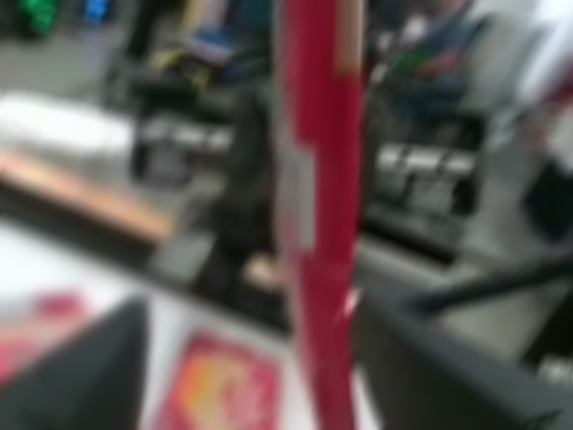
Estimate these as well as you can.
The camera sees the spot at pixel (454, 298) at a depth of 59.0 centimeters.
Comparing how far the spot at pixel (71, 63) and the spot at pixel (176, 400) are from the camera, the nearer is the spot at pixel (176, 400).
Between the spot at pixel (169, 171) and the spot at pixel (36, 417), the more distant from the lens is the spot at pixel (169, 171).
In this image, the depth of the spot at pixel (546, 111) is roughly 525.0 centimeters.
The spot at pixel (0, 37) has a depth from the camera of 411.5 centimeters.
